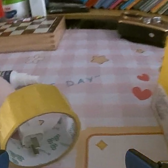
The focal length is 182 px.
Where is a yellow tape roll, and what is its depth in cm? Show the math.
Position in the image: (32, 99)
Endpoints: (0, 147), (69, 103)
Span in pixels = sqrt((69 - 0)**2 + (147 - 103)**2) = 82 px
Real span ~ 7.9 cm
Depth = focal length * real span / span in pixels = 182 * 7.9 / 82 = 17.5 cm
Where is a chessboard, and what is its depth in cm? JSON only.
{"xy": [18, 34], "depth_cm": 40.0}
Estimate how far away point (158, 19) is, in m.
0.396
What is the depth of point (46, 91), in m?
0.177
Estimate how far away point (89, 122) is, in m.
0.252
